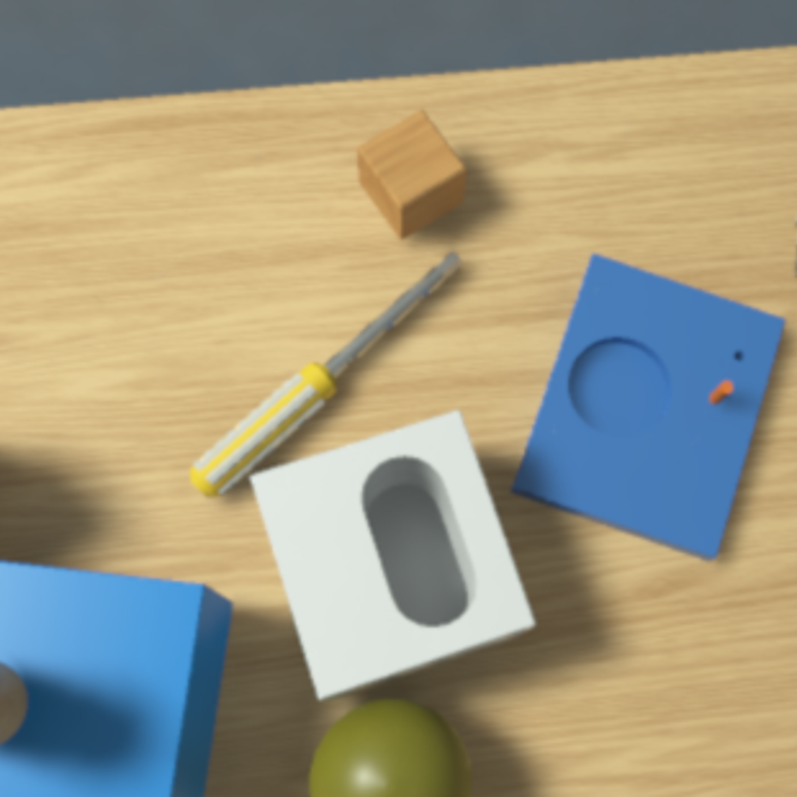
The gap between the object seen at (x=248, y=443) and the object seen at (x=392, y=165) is 1.8 cm.
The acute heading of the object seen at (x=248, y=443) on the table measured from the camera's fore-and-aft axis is 47 degrees.
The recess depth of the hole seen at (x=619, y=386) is 0.7 cm.
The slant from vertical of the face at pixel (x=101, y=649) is 90 degrees.
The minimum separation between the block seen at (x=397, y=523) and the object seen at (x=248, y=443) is 1.3 cm.
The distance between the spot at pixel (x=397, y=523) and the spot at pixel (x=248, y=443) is 6.5 cm.
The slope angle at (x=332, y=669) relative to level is 0 degrees.
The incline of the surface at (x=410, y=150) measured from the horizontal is 0 degrees.
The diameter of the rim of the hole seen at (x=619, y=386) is 4.2 cm.
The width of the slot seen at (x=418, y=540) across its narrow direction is 3.0 cm.
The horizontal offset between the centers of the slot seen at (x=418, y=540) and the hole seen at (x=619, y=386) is 10.6 cm.
